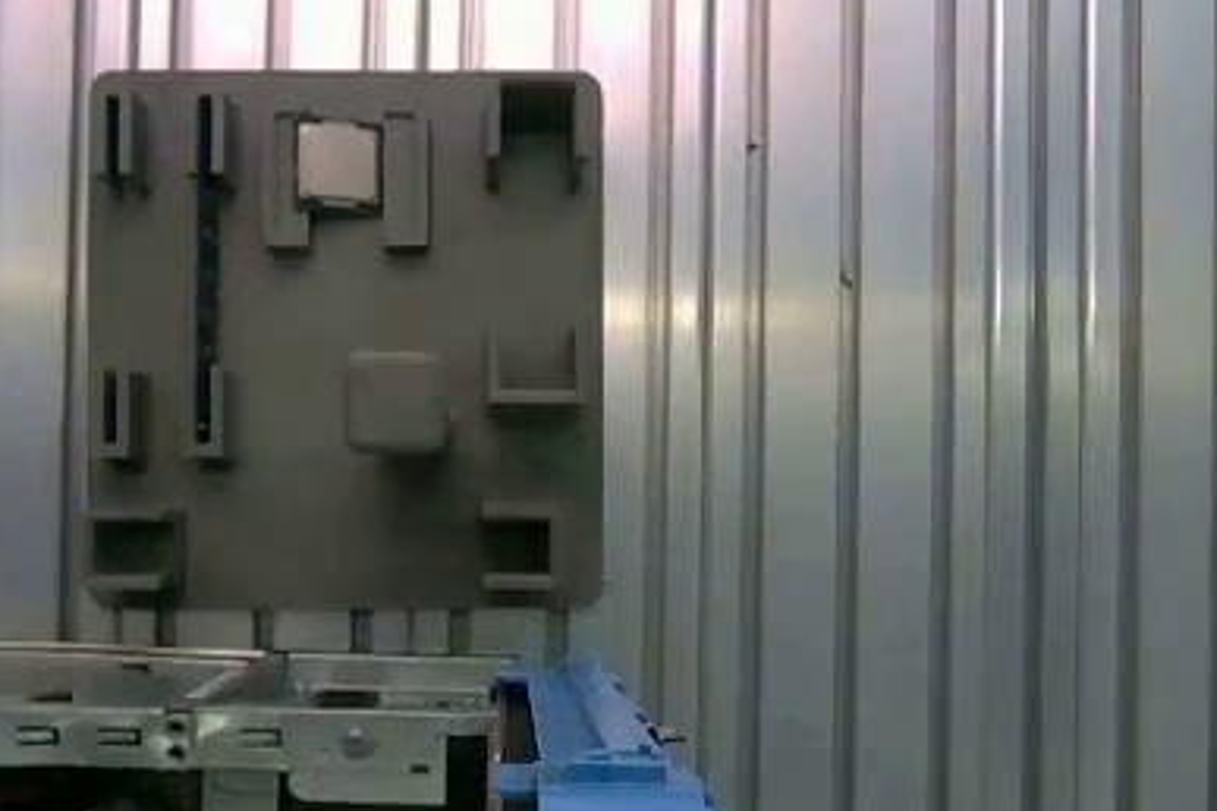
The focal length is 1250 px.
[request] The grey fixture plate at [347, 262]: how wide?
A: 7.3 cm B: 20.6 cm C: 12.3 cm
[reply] B
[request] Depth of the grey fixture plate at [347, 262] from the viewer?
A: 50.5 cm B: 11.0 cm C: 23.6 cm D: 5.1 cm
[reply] A
